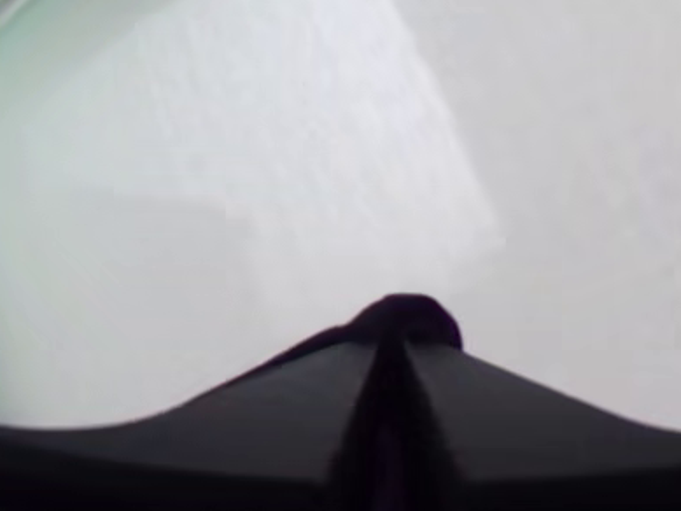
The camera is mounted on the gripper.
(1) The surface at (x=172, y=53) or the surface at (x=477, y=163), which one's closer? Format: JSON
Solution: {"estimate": "surface at (x=477, y=163)"}
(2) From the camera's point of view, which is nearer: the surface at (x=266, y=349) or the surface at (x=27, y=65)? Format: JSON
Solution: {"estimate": "surface at (x=266, y=349)"}
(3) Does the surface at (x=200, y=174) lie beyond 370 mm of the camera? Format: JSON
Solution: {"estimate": true}
